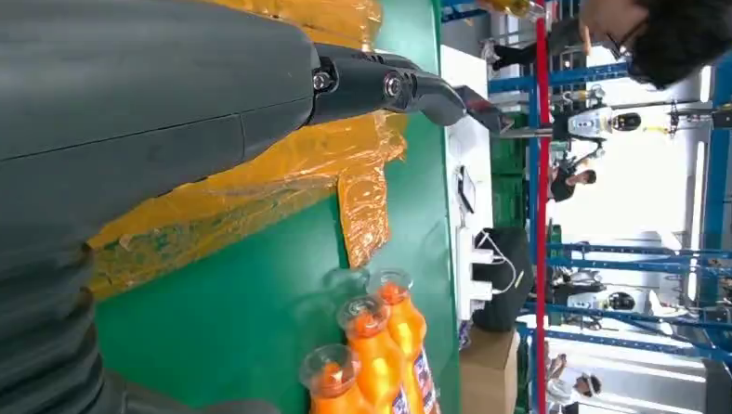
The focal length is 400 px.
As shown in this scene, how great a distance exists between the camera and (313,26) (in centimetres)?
43.2

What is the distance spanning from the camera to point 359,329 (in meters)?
0.470

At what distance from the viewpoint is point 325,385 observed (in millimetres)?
403

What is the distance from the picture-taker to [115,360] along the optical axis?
24.8 centimetres

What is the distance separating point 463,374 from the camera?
0.995m
